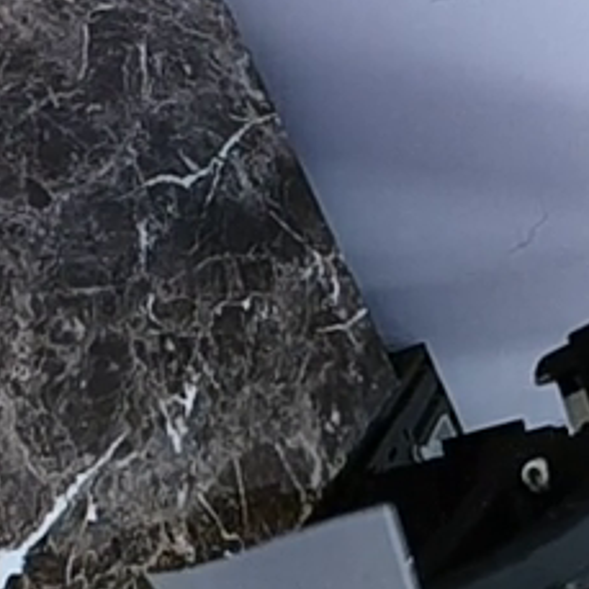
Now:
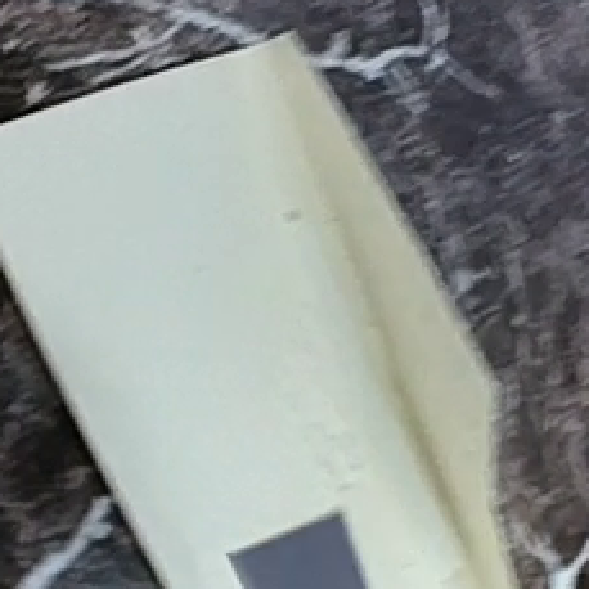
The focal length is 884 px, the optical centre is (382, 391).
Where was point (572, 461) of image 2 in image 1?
[7, 438]
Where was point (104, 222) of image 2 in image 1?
out of view
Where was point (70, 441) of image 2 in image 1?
out of view
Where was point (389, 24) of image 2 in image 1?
out of view
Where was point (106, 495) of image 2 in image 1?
out of view
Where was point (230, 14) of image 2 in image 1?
out of view
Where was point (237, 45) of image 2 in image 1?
out of view
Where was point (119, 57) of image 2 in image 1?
out of view
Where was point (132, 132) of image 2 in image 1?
out of view
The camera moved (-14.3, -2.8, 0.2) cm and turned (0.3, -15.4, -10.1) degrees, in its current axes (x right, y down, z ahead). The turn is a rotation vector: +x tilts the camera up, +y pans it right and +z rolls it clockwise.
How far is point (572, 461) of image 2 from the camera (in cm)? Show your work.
In image 1: (7, 438)
Lens distortion: too large to triangulate
Depth by eye ≈ 37.4 cm
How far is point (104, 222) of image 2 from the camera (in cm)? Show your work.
In image 1: out of view, so can't triangulate
Depth by eye ≈ 20.1 cm
